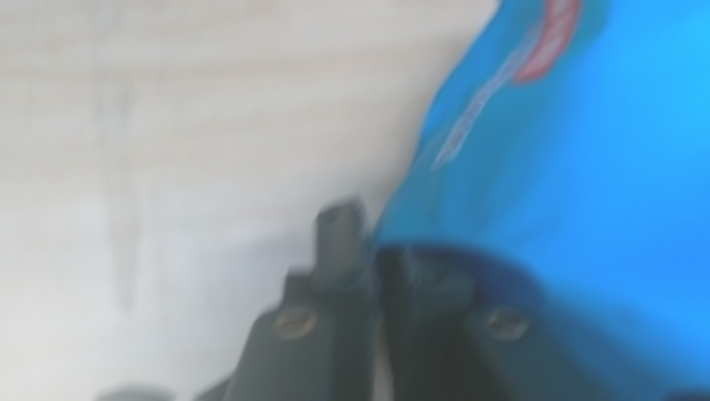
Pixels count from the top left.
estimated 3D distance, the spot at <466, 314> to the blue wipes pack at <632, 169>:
3.4 cm
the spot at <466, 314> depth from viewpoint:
7.5 cm
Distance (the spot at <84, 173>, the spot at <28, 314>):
4.2 cm
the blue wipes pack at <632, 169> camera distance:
8.0 cm
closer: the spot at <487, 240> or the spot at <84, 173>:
the spot at <487, 240>
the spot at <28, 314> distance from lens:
11.9 cm
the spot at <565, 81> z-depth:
8.5 cm
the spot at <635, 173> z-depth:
8.0 cm
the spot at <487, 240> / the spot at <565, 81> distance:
2.9 cm
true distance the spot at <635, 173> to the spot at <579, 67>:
1.9 cm
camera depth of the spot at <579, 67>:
8.4 cm
